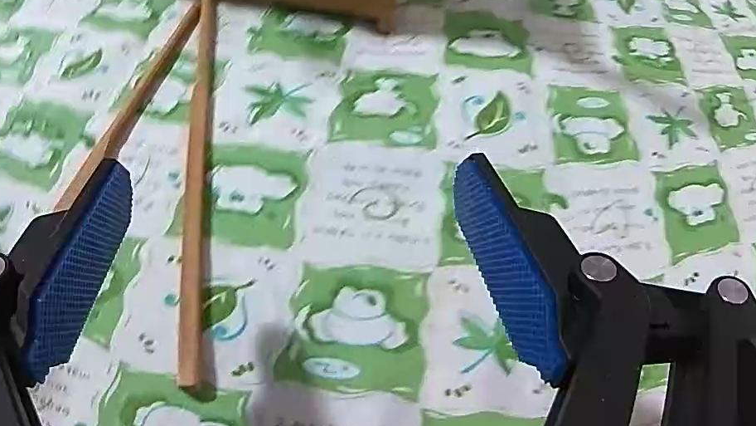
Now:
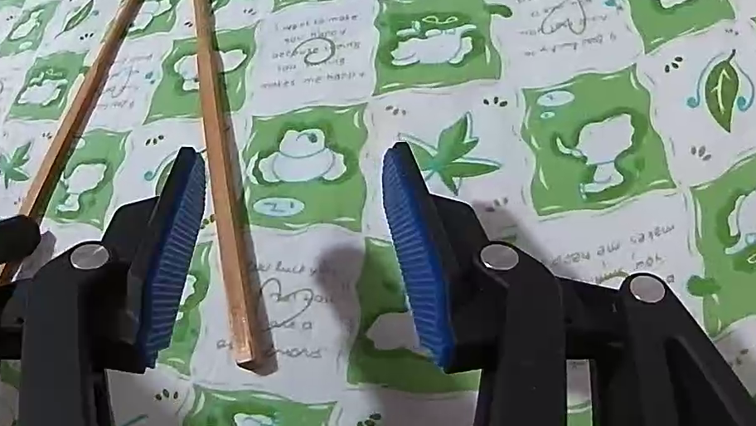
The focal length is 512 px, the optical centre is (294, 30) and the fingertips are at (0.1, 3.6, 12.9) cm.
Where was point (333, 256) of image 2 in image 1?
[388, 423]
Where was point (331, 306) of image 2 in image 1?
out of view
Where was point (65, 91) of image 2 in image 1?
[60, 158]
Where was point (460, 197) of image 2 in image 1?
[512, 378]
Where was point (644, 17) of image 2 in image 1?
[673, 231]
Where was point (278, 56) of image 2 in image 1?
[334, 199]
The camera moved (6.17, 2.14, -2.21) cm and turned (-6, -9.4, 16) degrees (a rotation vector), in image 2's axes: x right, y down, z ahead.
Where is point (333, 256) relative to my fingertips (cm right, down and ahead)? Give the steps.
In image 1: (388, 423)
Lens distortion: too large to triangulate
Depth ≈ 13.5 cm
Right of the camera ≈ 1.1 cm
Down from the camera ≈ 6.4 cm
Offset = (right, down, depth) − fingertips = (1.1, 6.4, 13.5) − (0.1, 3.6, 12.9) = (1.0, 2.8, 0.6) cm
Between the fingers? no
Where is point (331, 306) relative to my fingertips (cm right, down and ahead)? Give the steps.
In image 1: out of view, so can't triangulate
Depth ≈ 12.5 cm
Right of the camera ≈ 1.0 cm
Down from the camera ≈ 7.5 cm
Offset = (right, down, depth) − fingertips = (1.0, 7.5, 12.5) − (0.1, 3.6, 12.9) = (0.9, 3.9, -0.4) cm
Between the fingers? no
